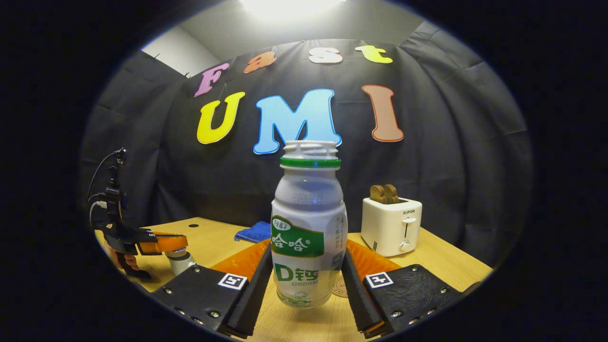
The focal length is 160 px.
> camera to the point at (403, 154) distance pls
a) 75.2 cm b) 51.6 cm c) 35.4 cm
b) 51.6 cm
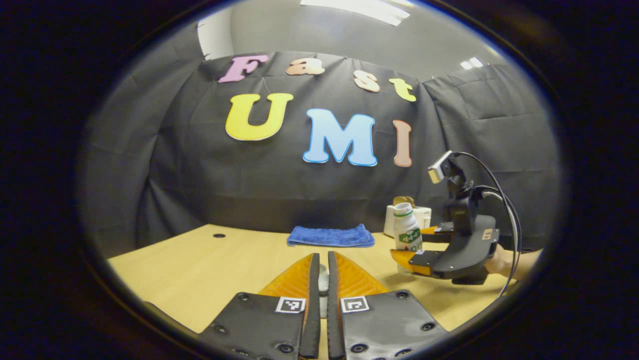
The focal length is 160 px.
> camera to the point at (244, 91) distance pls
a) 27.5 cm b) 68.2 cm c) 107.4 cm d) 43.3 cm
b) 68.2 cm
